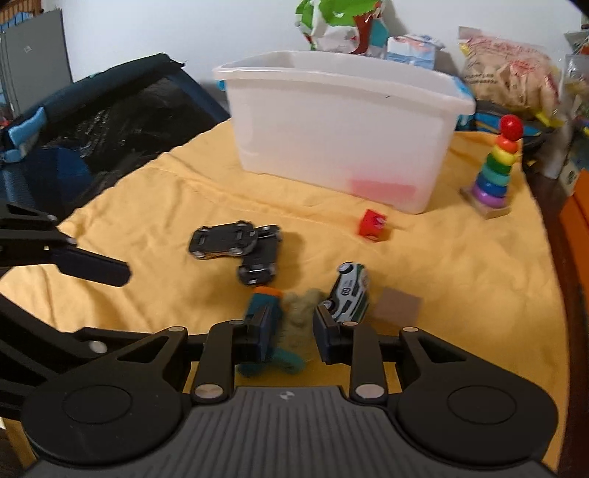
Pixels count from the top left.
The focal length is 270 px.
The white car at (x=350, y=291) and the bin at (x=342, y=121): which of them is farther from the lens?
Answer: the bin
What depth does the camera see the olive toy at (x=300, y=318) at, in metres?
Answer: It's about 0.177 metres away.
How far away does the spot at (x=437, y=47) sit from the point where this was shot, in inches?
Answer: Its depth is about 15.6 inches.
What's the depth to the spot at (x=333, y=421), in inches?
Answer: Close to 1.9 inches.
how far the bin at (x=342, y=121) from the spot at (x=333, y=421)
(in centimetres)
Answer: Approximately 25.4 centimetres.
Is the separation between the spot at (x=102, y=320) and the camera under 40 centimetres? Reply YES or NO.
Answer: YES
